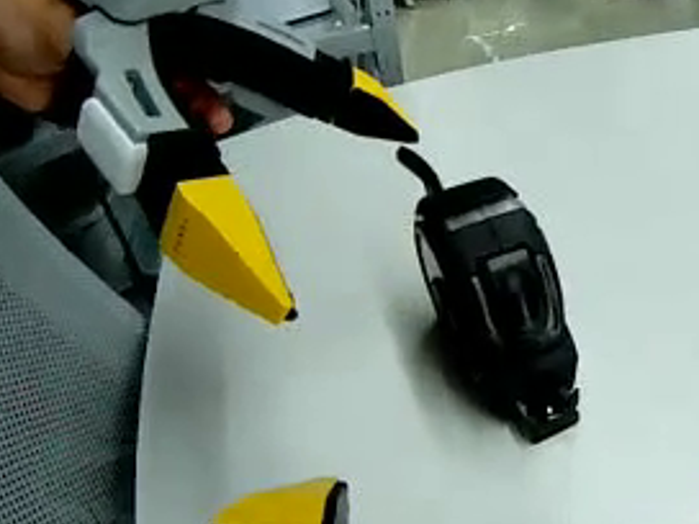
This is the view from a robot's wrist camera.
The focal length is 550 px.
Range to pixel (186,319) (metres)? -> 0.350 metres
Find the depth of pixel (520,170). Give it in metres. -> 0.385 metres
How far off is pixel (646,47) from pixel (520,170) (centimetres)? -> 34.0 centimetres
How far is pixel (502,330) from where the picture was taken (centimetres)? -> 20.4 centimetres
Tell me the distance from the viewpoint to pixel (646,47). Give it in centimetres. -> 55.0 centimetres
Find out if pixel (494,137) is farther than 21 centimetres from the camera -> yes
